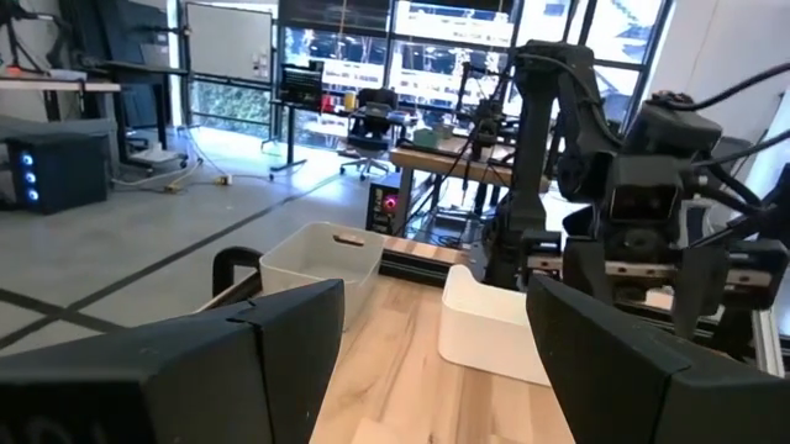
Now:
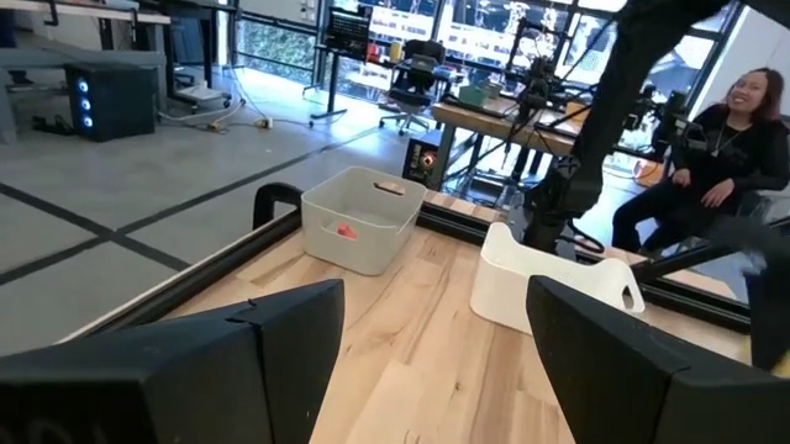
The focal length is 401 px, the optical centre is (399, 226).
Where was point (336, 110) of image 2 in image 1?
[295, 161]
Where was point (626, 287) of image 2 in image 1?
hidden
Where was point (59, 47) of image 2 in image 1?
[2, 122]
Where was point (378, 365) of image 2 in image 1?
[349, 428]
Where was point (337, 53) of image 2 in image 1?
[293, 106]
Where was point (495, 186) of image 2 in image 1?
[458, 222]
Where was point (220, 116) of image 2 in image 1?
[177, 177]
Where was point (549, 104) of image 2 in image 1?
[501, 139]
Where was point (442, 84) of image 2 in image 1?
[398, 127]
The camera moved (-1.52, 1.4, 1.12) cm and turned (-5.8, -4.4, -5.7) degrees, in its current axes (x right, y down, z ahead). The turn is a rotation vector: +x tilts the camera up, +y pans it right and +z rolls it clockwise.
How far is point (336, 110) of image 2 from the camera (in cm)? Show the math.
Match in image 1: (295, 161)
Lens distortion: small
With the camera's turn undone = (295, 161) rotated by (5.8, 4.4, 5.7) degrees = (334, 111)
Shift in x = 334 - 336 = -2 px, too small to triangulate
Depth by eye ≈ 494.2 cm
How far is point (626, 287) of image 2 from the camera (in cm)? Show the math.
Match in image 1: hidden, so can't triangulate
Depth by eye ≈ 53.7 cm
